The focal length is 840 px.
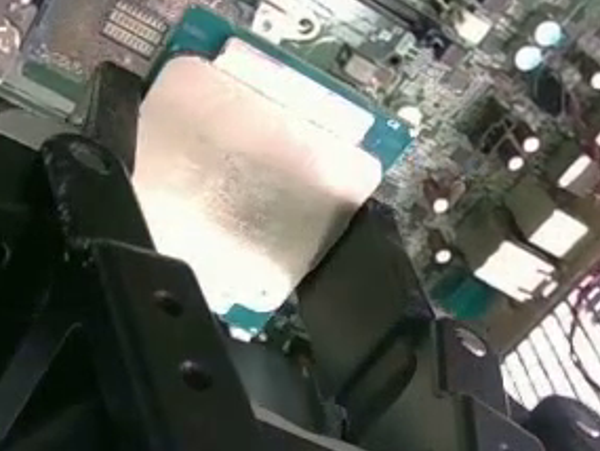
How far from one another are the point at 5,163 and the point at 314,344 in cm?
6.3

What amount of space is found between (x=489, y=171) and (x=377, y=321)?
0.185m

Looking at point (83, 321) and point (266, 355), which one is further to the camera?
point (266, 355)

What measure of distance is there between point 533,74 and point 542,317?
82mm

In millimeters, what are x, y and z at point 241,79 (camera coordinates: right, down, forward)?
(-10, -24, 134)

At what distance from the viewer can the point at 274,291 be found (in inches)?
6.11

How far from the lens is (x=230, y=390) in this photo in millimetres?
79

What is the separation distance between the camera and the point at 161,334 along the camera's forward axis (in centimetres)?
8.0

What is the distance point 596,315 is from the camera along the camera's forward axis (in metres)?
0.277

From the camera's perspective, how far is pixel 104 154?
0.367 feet

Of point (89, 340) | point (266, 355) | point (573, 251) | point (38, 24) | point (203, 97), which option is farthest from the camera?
point (266, 355)

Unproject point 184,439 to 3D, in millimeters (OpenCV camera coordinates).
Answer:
(-10, 18, 69)

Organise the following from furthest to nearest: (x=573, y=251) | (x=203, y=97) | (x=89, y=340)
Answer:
1. (x=573, y=251)
2. (x=203, y=97)
3. (x=89, y=340)

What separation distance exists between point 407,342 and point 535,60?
0.175 m

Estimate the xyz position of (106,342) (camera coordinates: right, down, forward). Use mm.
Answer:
(-19, 11, 79)

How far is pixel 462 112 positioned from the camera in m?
0.294

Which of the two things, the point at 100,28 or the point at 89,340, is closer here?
the point at 89,340

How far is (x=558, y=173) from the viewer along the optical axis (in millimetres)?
296

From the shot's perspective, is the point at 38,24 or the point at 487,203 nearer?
the point at 38,24

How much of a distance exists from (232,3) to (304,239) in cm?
13.5

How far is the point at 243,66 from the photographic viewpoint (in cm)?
13.3

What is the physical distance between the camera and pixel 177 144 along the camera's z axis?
0.449 feet

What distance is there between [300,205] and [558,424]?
54mm
